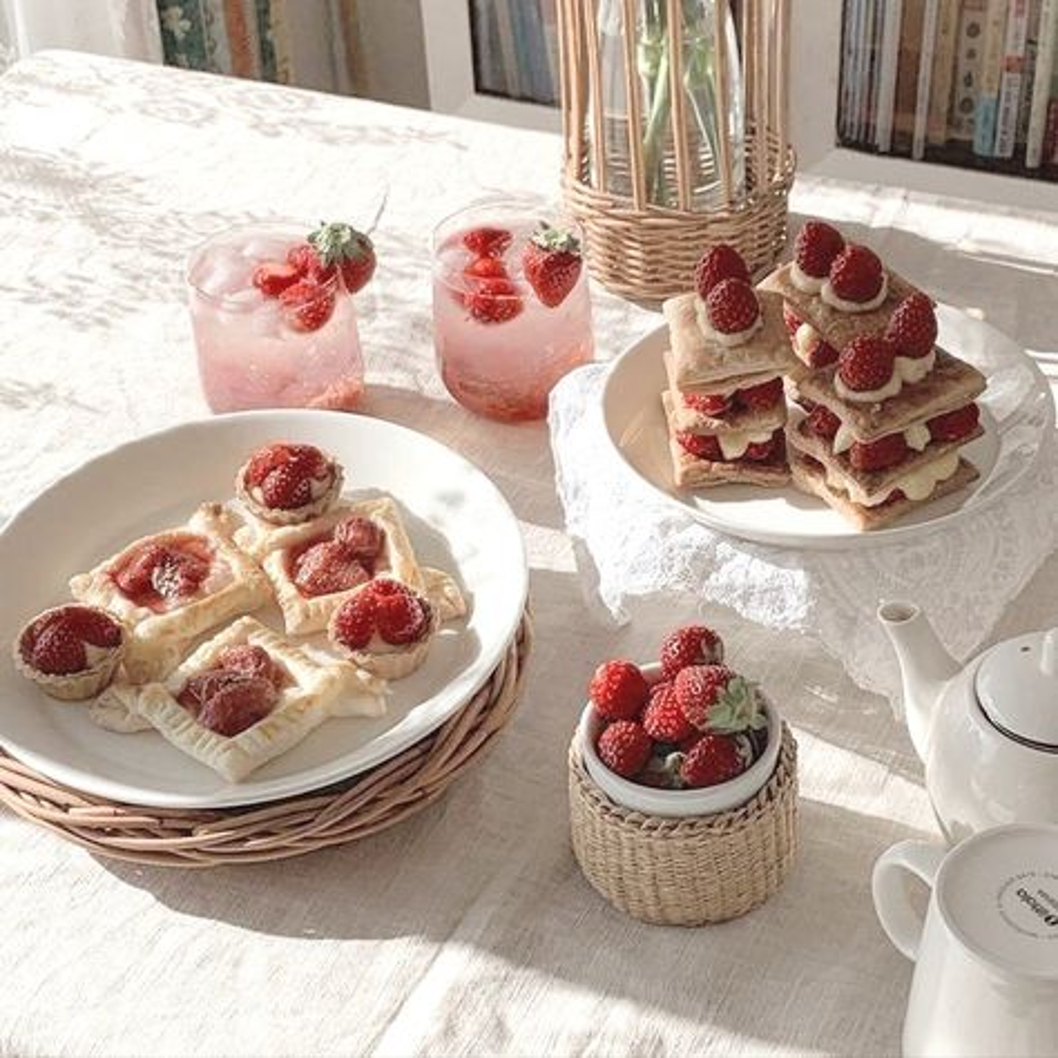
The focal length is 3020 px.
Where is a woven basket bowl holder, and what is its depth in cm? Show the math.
Pixel: (686, 849)
Opposite edges: (574, 853), (795, 844)
Apparent span = √((795 - 574)² + (853 - 844)²) = 221 px
Physical span ≈ 9.6 cm
Depth = focal length · physical span / apparent span = 3020 · 9.6 / 221 = 131.2 cm
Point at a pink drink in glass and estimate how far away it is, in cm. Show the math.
Pixel: (503, 324)
Opposite edges: (469, 208), (530, 418)
Apparent span = √((530 - 469)² + (418 - 208)²) = 219 px
Physical span ≈ 11.7 cm
Depth = focal length · physical span / apparent span = 3020 · 11.7 / 219 = 161.3 cm
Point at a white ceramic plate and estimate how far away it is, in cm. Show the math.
Pixel: (804, 512)
Opposite edges: (626, 458), (1050, 427)
Apparent span = √((1050 - 626)² + (458 - 427)²) = 425 px
Physical span ≈ 21.4 cm
Depth = focal length · physical span / apparent span = 3020 · 21.4 / 425 = 152.1 cm
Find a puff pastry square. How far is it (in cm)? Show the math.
Pixel: (284, 719)
Opposite edges: (112, 728), (382, 684)
Apparent span = √((382 - 112)² + (728 - 684)²) = 274 px
Physical span ≈ 12.6 cm
Depth = focal length · physical span / apparent span = 3020 · 12.6 / 274 = 138.9 cm
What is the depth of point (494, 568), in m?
1.473
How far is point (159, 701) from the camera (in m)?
1.392
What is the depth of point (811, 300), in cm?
150.4
